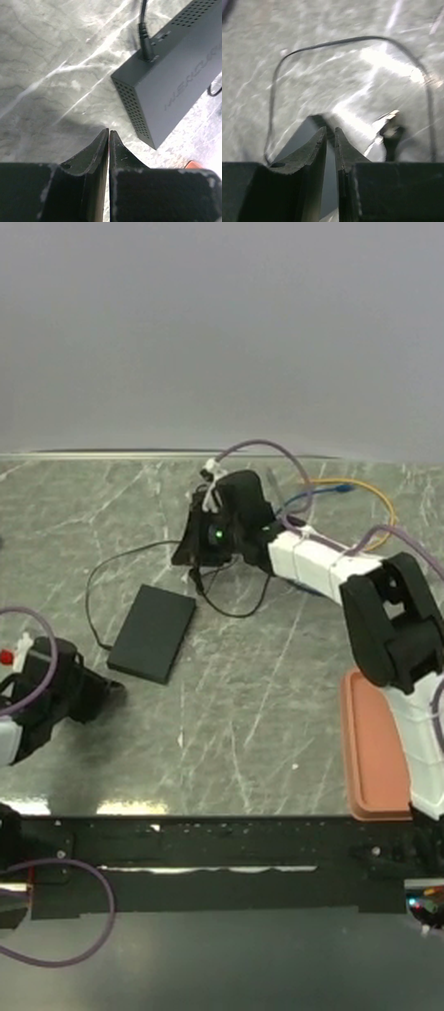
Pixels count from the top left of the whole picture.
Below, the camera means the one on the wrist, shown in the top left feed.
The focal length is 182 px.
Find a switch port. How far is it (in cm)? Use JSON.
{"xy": [149, 58], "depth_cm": 13.3}
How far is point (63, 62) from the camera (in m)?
0.107
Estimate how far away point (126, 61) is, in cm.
14.1
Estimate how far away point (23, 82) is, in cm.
9.6
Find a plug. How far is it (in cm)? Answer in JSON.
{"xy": [146, 44], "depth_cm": 12.8}
